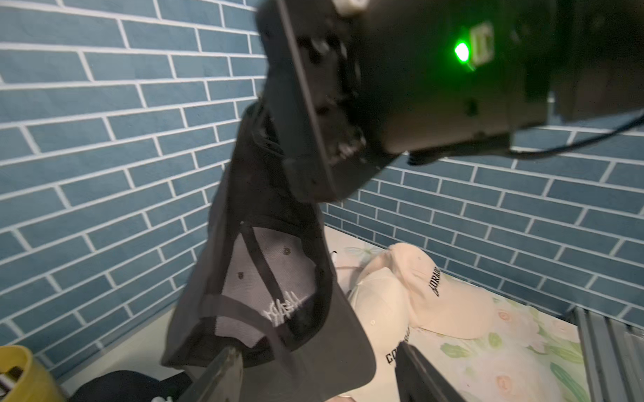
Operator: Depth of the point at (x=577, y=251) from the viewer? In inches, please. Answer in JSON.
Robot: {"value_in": 19.3}
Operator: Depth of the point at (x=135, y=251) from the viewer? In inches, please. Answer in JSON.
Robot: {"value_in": 18.2}
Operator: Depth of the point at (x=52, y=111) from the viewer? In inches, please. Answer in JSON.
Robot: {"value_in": 13.3}
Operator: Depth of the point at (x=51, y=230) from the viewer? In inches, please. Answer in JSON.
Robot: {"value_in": 14.1}
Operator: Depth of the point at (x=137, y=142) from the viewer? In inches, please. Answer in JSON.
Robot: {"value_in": 16.9}
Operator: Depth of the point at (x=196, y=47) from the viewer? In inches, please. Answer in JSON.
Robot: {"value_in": 18.8}
